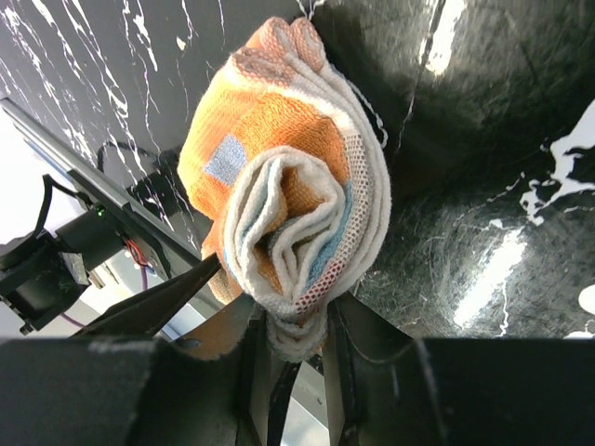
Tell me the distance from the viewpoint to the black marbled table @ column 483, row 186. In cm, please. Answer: about 10.7 centimetres
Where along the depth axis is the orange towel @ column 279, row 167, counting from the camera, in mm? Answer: about 108 millimetres
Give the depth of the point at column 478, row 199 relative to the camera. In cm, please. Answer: about 11.1 centimetres
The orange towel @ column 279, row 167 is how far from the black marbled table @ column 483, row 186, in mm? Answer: about 61 millimetres
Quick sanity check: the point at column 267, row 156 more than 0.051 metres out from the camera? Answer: yes
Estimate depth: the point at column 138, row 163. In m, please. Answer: about 0.298 metres
